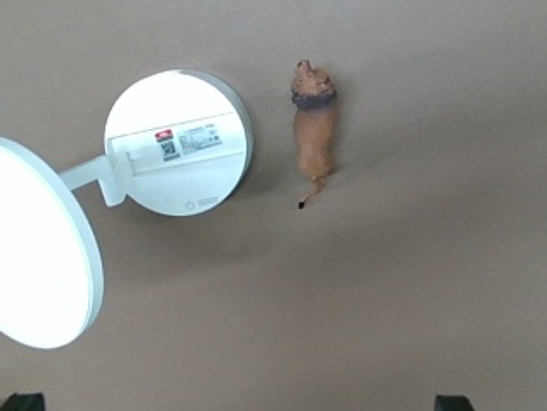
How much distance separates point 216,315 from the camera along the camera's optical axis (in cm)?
60.1

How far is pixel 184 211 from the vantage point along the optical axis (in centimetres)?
53.9

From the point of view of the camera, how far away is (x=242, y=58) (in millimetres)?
532

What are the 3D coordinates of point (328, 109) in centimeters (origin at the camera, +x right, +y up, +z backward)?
(4.0, 7.1, -47.9)

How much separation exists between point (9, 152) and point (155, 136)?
226 millimetres

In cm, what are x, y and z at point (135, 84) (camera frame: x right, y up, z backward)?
(-11.6, 10.2, -54.9)

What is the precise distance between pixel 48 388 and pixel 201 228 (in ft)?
0.751

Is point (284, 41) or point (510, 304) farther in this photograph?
point (510, 304)

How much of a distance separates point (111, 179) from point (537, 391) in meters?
0.406

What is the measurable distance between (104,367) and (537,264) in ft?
1.319

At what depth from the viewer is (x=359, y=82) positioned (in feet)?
1.724

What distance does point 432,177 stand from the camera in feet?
1.772

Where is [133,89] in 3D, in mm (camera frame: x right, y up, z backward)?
(-110, 92, -516)

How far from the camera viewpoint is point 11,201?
0.325 m

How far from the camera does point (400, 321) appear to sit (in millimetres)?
580

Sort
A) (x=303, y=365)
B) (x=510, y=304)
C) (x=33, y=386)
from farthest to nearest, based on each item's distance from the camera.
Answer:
(x=33, y=386)
(x=303, y=365)
(x=510, y=304)

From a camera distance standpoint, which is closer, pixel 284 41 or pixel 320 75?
pixel 320 75

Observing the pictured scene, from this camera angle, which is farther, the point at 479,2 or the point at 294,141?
the point at 294,141

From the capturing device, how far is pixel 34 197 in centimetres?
31.6

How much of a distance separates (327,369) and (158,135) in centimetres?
25.7

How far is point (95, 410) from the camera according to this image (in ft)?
2.122

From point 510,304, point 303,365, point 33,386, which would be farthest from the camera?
point 33,386

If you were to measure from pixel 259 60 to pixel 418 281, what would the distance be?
0.757 ft
